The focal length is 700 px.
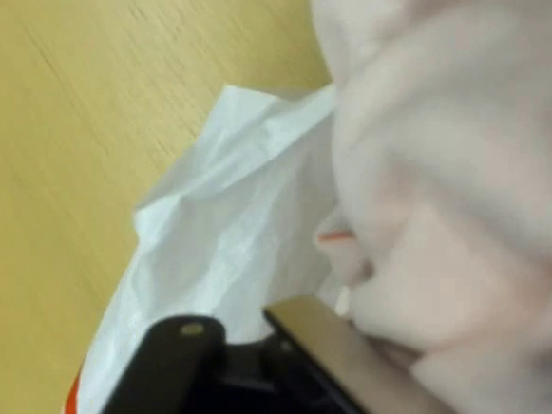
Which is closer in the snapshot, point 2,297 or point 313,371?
point 313,371

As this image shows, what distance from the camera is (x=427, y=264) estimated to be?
0.091m

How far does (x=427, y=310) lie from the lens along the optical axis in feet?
0.301

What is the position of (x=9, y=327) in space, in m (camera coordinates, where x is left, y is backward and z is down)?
(0.156, -0.434, 0.071)

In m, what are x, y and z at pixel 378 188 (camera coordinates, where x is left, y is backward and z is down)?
(-0.014, -0.096, -0.003)

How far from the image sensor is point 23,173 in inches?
15.93

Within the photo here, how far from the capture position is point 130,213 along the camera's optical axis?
0.368m

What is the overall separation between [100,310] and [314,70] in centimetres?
18.6

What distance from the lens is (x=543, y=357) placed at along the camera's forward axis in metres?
0.077

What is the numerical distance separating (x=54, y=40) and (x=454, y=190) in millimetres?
330

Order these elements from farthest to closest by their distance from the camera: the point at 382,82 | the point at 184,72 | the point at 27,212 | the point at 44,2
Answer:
the point at 27,212 > the point at 44,2 > the point at 184,72 > the point at 382,82

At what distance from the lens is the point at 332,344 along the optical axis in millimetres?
107

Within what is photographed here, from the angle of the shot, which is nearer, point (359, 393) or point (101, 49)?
point (359, 393)

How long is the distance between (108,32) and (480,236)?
304mm

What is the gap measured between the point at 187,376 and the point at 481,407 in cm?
4.5

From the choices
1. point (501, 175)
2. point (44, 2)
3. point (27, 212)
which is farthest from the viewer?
point (27, 212)

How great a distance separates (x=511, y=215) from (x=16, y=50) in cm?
36.2

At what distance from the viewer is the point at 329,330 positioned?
0.111 m

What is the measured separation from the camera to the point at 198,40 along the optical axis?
0.327m

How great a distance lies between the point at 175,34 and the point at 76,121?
80mm

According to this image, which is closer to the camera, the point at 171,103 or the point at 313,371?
the point at 313,371

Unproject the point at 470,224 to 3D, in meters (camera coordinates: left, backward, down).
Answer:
(-0.024, -0.085, 0.002)

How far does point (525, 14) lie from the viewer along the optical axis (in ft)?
0.299
